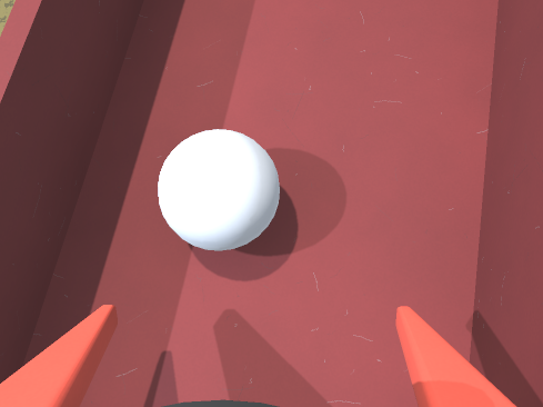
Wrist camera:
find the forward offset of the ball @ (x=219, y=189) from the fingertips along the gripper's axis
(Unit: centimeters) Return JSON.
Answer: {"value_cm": 1.9}
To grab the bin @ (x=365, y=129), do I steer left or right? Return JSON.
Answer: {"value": "right"}
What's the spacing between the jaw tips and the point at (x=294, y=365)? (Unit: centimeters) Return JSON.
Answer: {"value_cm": 3.8}
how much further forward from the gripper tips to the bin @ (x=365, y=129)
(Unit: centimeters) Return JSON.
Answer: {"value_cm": 7.2}
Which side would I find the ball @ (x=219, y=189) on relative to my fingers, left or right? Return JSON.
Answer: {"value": "left"}
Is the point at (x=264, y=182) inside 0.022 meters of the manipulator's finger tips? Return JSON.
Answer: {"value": false}
